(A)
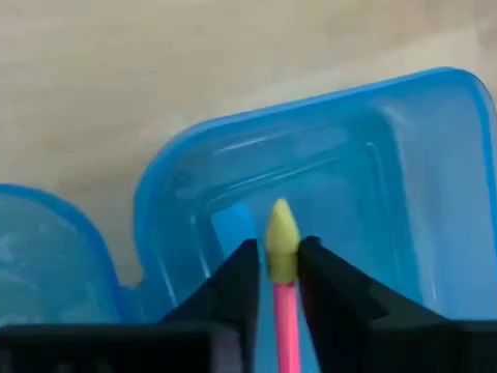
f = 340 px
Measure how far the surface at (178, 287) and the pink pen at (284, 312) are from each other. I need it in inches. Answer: roughly 1.5 inches
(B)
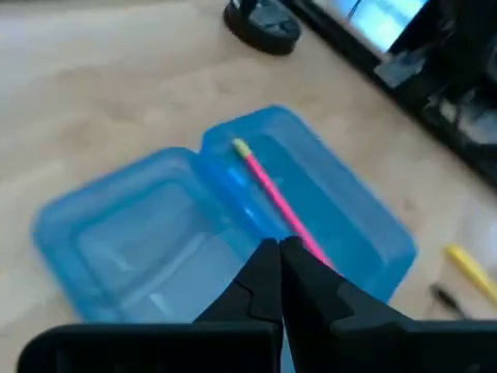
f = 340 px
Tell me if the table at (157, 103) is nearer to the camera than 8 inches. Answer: no
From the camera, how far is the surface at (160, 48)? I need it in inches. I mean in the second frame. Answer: roughly 16.2 inches
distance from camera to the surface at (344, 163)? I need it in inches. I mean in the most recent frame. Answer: roughly 16.9 inches
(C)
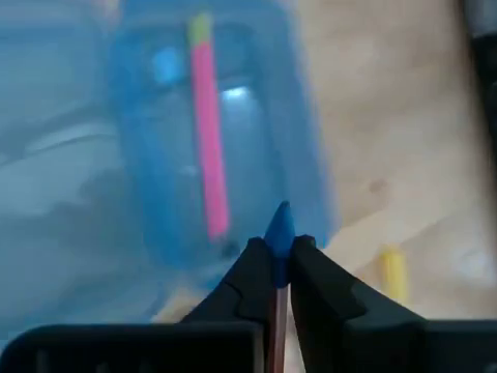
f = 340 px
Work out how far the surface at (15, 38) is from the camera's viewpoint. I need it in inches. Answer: roughly 8.3 inches
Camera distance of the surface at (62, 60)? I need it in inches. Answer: roughly 8.8 inches
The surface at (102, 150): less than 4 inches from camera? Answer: no
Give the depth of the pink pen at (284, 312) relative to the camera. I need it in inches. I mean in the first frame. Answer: roughly 4.1 inches
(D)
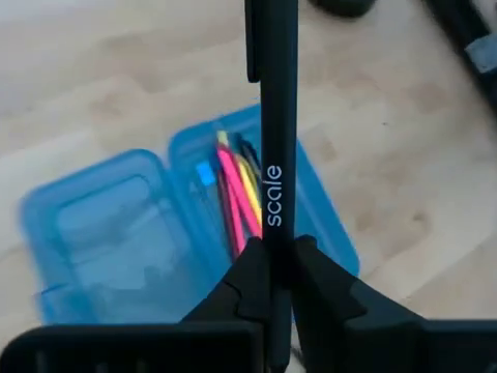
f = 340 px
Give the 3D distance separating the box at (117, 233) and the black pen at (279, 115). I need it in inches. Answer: roughly 11.5 inches
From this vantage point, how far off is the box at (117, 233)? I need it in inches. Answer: roughly 13.1 inches
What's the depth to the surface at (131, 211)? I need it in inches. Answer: roughly 13.4 inches
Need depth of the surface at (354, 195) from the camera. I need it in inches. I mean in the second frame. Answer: roughly 15.8 inches
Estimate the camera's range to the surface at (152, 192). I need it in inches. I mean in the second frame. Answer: roughly 11.5 inches
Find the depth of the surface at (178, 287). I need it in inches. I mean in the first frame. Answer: roughly 4.6 inches
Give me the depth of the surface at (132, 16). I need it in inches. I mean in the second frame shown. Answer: roughly 16.7 inches
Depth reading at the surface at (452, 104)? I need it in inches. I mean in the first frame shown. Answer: roughly 6.3 inches
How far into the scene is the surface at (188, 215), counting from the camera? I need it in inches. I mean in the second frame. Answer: roughly 11.6 inches
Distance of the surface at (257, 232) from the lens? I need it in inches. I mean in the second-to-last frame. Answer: roughly 11.2 inches
